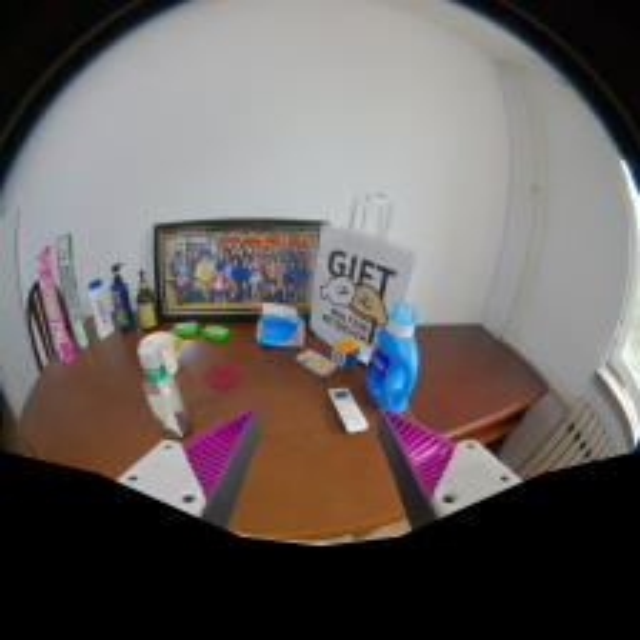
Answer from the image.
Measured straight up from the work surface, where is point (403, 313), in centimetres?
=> 22.1 cm
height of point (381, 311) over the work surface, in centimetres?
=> 17.1 cm
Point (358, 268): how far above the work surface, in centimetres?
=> 25.2 cm
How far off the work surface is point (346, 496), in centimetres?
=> 0.0 cm
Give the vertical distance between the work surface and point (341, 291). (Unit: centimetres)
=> 17.4 cm
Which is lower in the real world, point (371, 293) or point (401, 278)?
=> point (371, 293)
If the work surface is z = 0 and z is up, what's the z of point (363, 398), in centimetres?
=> 0.0 cm
